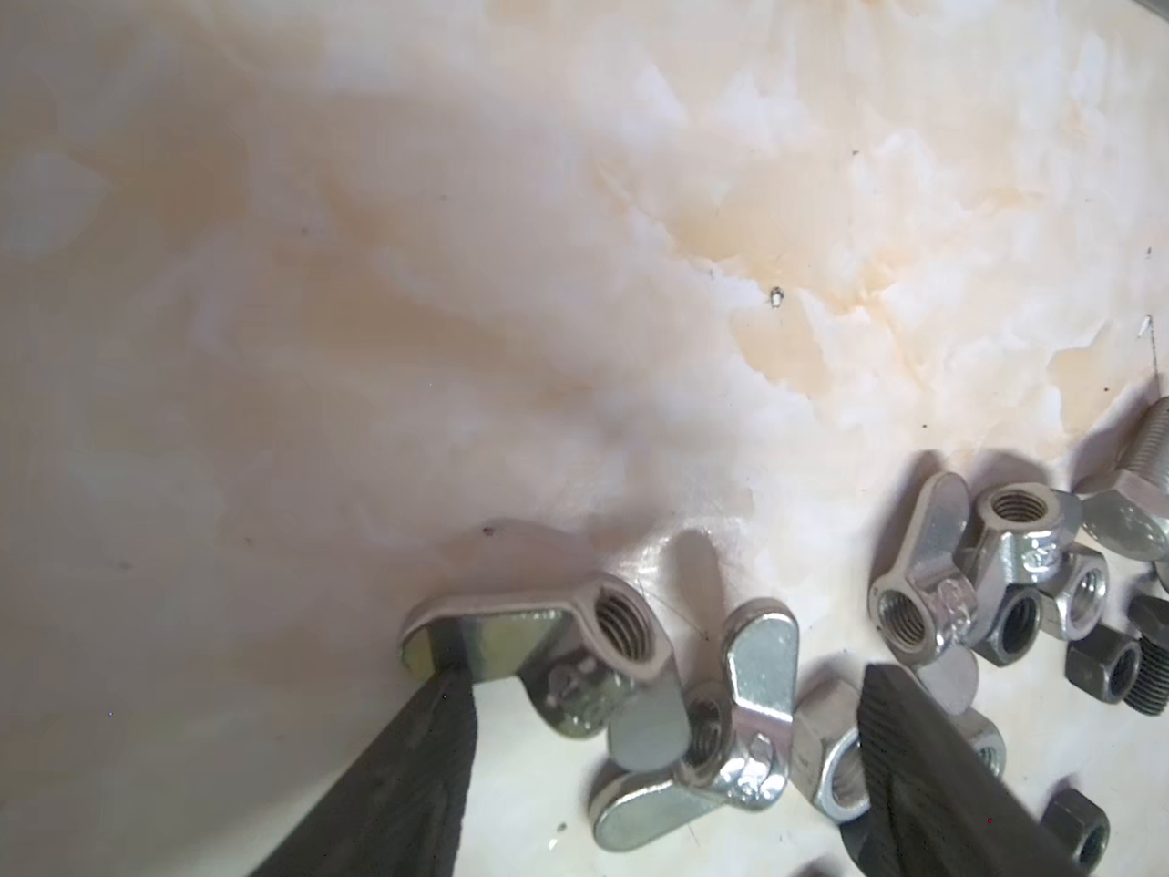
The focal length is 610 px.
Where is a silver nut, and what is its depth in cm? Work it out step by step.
Pixel: (1073, 595)
Edges: (1046, 631), (1105, 560)
Size in the image = √((1105 − 1046)² + (631 − 560)²) = 92 px
True size ≈ 2.6 cm
Distance from the camera = focal length × true size / size in the image = 610 × 2.6 / 92 = 17.2 cm
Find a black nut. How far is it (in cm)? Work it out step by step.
Pixel: (1103, 655)
Edges: (1086, 692), (1117, 631)
Size in the image = √((1117 − 1086)² + (692 − 631)²) = 68 px
True size ≈ 2.0 cm
Distance from the camera = focal length × true size / size in the image = 610 × 2.0 / 68 = 17.9 cm
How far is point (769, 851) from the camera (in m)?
0.146
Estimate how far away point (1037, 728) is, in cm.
19.7
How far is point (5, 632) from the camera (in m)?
0.074
